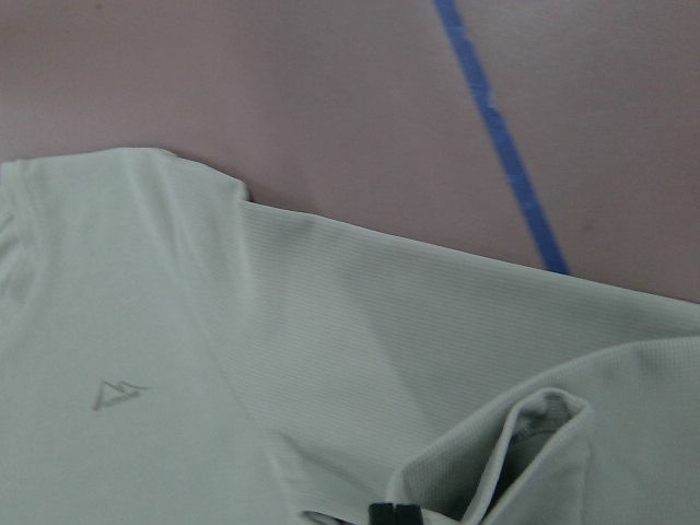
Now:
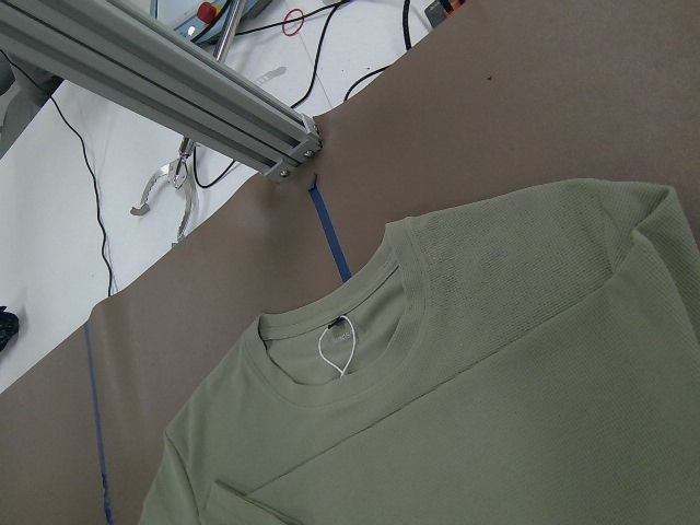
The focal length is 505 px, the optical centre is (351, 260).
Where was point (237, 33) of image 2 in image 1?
out of view
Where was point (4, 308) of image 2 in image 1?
out of view
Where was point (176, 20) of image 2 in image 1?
out of view
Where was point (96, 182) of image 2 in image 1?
out of view
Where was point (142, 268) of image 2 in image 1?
out of view
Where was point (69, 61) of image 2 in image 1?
out of view
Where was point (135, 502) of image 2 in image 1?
out of view
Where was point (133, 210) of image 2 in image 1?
out of view
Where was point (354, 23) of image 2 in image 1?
out of view
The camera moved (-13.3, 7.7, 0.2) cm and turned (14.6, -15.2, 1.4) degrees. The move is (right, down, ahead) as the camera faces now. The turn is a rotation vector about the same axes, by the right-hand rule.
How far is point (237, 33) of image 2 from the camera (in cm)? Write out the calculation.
In image 1: out of view, so can't triangulate
Depth by eye ~ 77.7 cm
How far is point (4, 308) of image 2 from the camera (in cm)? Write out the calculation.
In image 1: out of view, so can't triangulate
Depth by eye ~ 101.8 cm
